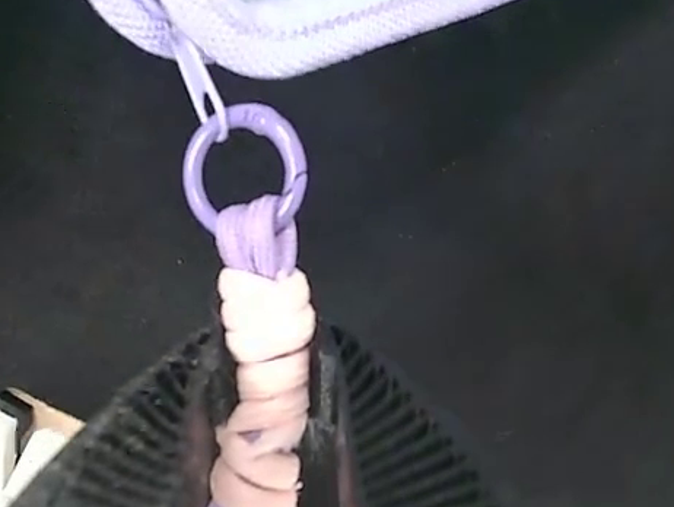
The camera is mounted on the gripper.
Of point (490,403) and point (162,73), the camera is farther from point (490,403).
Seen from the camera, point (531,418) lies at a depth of twenty-seven centimetres.
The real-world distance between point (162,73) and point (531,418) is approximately nineteen centimetres.
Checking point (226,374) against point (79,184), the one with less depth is point (226,374).
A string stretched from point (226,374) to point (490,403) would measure seventeen centimetres.
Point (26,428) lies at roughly twenty-four centimetres from the camera.
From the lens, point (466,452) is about ten centimetres away.
